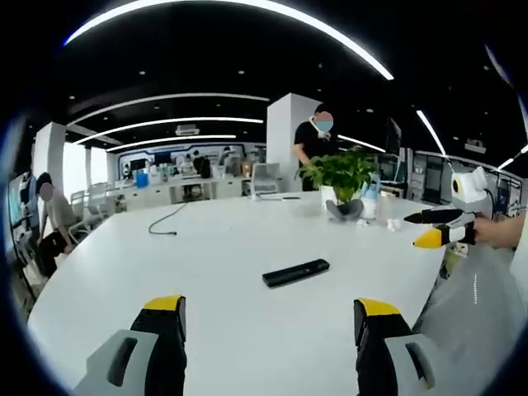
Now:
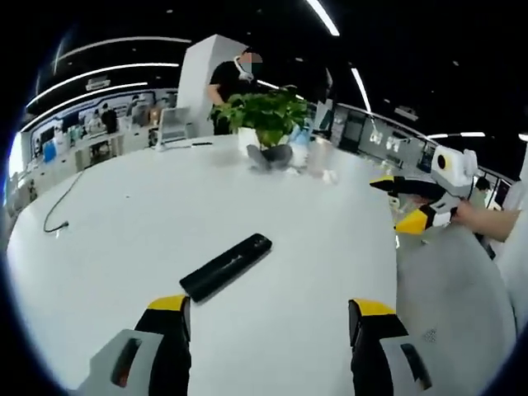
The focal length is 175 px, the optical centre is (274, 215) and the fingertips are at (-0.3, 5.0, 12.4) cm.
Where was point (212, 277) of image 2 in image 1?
[286, 276]
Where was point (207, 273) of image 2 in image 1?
[283, 273]
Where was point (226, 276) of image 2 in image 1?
[295, 277]
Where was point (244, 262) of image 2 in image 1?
[309, 273]
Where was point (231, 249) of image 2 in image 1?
[302, 264]
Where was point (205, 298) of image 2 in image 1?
[276, 286]
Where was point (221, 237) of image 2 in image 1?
[297, 259]
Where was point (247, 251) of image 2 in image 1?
[312, 268]
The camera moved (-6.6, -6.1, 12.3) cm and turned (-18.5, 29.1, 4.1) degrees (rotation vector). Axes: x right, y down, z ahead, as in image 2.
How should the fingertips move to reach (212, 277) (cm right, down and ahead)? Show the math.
Same point in image 1: (286, 276)
Lens distortion: small
Corrected for the turn = (286, 276) rotated by (18.5, -29.1, -4.1) degrees = (196, 221)
Disparity in y = 221 − 277 = -56 px
Pixels from centre = 221 − 215 = 6 px
Depth = (focal length × move down − pixels from centre × move ahead) ÷ disparity = (175 × (-6.1) − 6 × 12.3) ÷ (-56) = (-1067.5 − 73.8) ÷ (-56) = -1141.3 ÷ (-56) = 20.4 cm
Right of the camera ≈ -7.9 cm
Down from the camera ≈ 8.0 cm
Offset = (right, down, depth) − fingertips = (-7.9, 8.0, 20.4) − (-0.3, 5.0, 12.4) = (-7.6, 3.0, 8.0) cm
Between the fingers? no
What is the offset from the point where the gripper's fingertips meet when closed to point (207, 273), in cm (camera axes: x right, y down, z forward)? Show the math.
Same point in image 1: (283, 273)
Lens distortion: small
Corrected for the turn = (283, 273) rotated by (18.5, -29.1, -4.1) degrees = (192, 219)
Disparity in y = 219 − 273 = -54 px
Pixels from centre = 219 − 215 = 4 px
Depth = (focal length × move down − pixels from centre × move ahead) ÷ disparity = (175 × (-6.1) − 4 × 12.3) ÷ (-54) = (-1067.5 − 49.2) ÷ (-54) = -1116.7 ÷ (-54) = 20.7 cm
Right of the camera ≈ -8.6 cm
Down from the camera ≈ 7.6 cm
Offset = (right, down, depth) − fingertips = (-8.6, 7.6, 20.7) − (-0.3, 5.0, 12.4) = (-8.3, 2.6, 8.3) cm
Between the fingers? no
